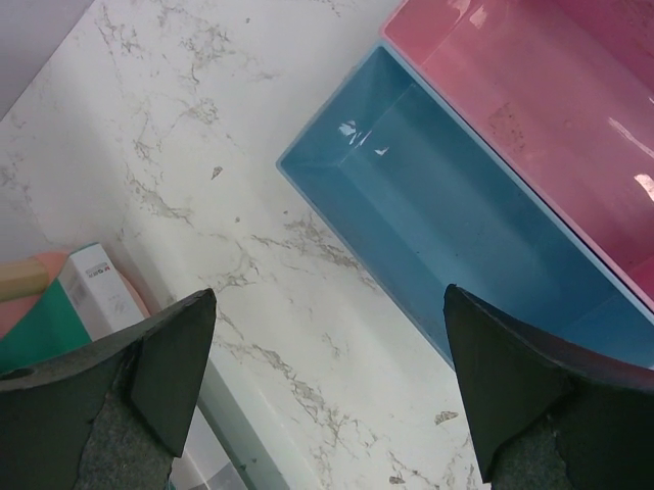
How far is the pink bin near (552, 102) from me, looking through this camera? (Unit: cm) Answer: 20.7
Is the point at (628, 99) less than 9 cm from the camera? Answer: nope
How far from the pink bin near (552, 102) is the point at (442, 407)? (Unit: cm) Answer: 18.9
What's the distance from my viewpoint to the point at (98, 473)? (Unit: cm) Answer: 7.7
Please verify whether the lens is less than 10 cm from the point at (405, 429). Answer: nope
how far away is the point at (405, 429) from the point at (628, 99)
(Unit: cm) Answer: 22.8
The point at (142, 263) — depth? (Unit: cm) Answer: 32.8
